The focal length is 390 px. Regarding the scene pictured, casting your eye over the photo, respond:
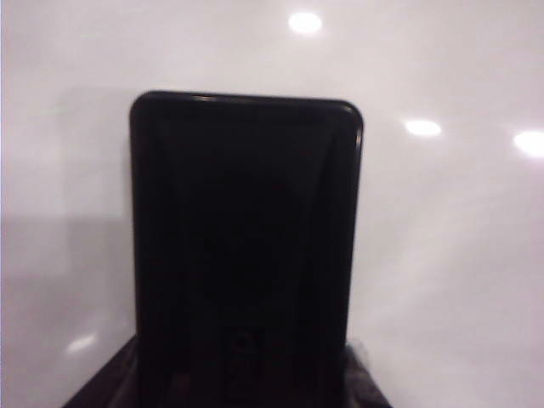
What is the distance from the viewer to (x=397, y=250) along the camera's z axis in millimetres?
127

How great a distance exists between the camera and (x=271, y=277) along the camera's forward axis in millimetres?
85

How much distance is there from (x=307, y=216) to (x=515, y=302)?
94 mm

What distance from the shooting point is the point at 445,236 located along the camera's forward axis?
0.128 meters

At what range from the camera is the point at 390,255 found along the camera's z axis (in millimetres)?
127

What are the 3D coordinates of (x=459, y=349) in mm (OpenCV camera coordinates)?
(62, 50, 132)

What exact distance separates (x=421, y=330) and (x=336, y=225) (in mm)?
70

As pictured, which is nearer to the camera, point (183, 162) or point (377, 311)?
point (183, 162)

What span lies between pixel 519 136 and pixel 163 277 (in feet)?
0.385

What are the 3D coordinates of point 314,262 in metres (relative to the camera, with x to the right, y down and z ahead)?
(0.008, 0.013, 0.084)

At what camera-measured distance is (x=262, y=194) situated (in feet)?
0.264

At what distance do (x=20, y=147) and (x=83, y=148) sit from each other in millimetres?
18

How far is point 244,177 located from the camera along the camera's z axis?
0.080 m

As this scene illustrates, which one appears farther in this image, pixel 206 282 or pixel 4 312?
pixel 4 312

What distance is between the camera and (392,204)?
0.410 feet

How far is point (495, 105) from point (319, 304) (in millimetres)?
89

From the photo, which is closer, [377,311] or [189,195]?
[189,195]

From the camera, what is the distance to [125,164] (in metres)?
0.120

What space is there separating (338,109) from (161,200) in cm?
4.0

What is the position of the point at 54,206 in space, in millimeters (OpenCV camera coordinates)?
(-69, 1, 121)

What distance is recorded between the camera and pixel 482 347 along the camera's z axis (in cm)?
13.2
